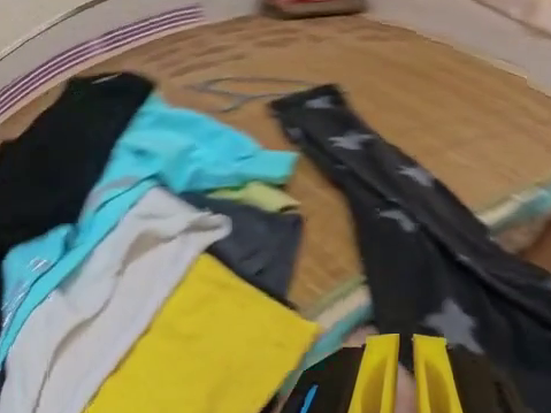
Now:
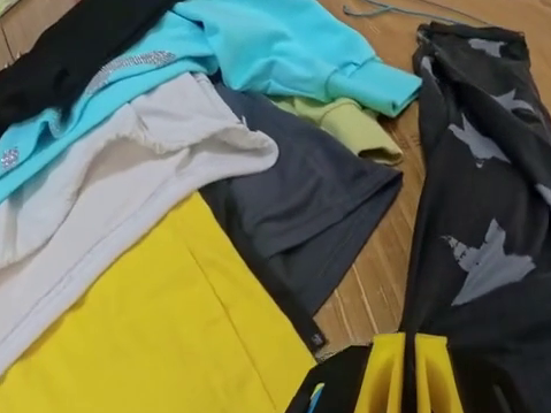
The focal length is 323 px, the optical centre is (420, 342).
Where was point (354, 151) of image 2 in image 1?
[273, 211]
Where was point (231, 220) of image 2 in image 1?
[228, 263]
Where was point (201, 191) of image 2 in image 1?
[205, 253]
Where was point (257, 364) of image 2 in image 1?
[266, 324]
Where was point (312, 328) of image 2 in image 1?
[286, 303]
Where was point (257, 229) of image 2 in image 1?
[240, 265]
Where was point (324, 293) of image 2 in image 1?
[286, 287]
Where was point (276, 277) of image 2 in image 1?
[264, 286]
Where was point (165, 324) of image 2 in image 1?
[209, 322]
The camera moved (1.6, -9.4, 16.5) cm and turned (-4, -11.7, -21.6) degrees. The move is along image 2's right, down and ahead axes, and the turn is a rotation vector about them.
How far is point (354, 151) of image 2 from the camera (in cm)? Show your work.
Match in image 1: (273, 211)
Lens distortion: too large to triangulate
Depth ≈ 21.2 cm
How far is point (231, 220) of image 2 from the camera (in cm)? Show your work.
Match in image 1: (228, 263)
Lens distortion: too large to triangulate
Depth ≈ 16.6 cm
